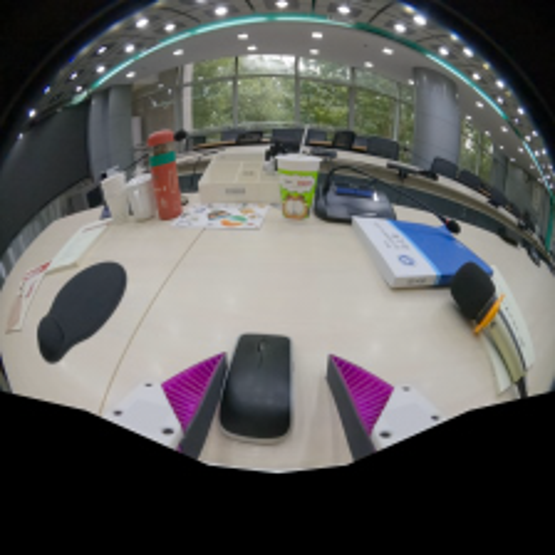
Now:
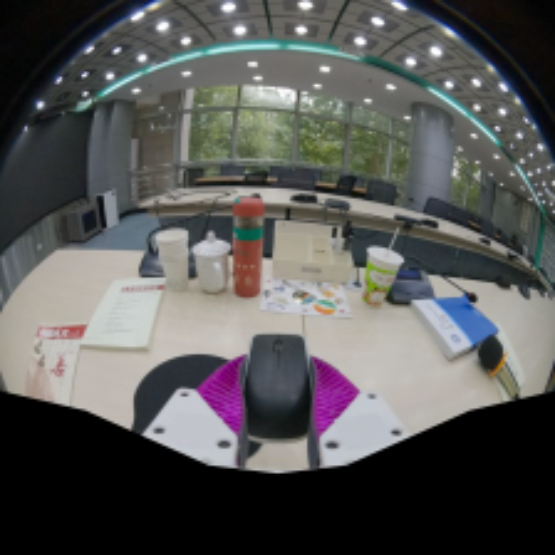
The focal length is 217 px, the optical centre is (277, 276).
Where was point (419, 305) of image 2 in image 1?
[361, 222]
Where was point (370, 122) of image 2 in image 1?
[377, 87]
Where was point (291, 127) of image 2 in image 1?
[295, 93]
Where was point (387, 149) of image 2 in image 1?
[395, 113]
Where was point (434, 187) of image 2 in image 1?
[441, 148]
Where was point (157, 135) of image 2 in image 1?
[160, 110]
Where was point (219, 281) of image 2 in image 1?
[139, 206]
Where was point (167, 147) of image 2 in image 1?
[168, 120]
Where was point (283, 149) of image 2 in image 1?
[286, 113]
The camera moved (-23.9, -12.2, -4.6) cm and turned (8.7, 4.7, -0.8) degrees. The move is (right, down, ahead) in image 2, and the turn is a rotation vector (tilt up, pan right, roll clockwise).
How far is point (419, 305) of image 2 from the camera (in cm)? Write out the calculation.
In image 1: (361, 222)
Lens distortion: too large to triangulate
Depth ≈ 48.2 cm
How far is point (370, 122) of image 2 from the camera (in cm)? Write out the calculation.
In image 1: (377, 87)
Lens distortion: too large to triangulate
Depth ≈ 404.7 cm
